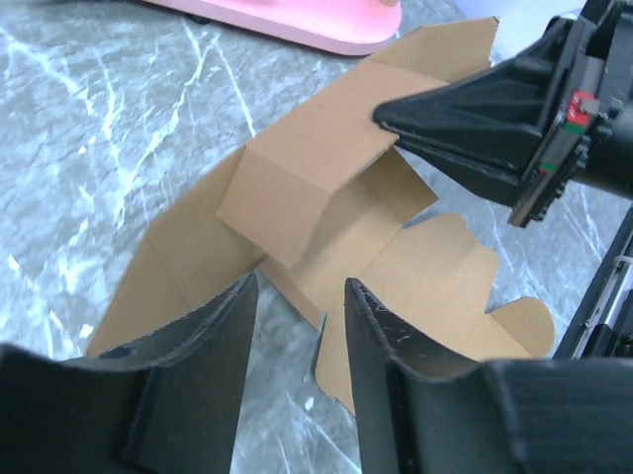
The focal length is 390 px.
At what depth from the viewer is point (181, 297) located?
20.3 centimetres

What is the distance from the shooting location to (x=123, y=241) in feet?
0.81

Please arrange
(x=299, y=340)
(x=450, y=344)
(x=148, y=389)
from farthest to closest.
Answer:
1. (x=450, y=344)
2. (x=299, y=340)
3. (x=148, y=389)

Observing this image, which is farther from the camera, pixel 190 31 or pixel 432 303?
pixel 190 31

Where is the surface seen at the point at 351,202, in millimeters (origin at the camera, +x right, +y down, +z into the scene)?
(30, -30, 315)

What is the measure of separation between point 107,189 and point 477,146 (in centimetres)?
22.7

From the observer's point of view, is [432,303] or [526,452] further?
[432,303]

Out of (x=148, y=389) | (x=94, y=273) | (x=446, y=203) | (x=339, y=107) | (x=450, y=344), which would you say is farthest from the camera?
(x=446, y=203)

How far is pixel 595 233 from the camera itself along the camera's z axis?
0.46 m

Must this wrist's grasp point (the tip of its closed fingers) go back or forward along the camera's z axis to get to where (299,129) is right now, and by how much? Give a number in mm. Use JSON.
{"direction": "forward", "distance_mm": 51}

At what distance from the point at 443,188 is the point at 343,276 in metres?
0.16

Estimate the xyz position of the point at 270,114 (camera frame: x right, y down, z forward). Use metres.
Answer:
(-0.038, -0.108, 0.333)

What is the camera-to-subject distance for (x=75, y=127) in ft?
0.86

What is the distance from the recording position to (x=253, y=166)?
0.629ft

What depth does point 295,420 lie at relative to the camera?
0.805 ft

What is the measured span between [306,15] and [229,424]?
14.35 inches

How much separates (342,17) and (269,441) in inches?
14.83

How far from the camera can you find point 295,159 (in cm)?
18.7

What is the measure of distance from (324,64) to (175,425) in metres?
0.38

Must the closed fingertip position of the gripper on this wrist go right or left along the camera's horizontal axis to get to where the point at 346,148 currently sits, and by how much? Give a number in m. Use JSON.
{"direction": "right", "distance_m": 0.021}

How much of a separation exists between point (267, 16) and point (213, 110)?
10.4 centimetres

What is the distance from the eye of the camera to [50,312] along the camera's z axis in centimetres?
21.7

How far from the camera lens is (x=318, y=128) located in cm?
20.0

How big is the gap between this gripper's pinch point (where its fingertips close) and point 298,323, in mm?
128

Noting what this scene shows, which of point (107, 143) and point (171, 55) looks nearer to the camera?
point (107, 143)

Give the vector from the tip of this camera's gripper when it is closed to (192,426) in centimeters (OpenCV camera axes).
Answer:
(-1.8, 1.8, -7.6)

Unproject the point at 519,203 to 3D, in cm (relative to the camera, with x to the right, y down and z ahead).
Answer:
(10.4, -1.8, 19.5)
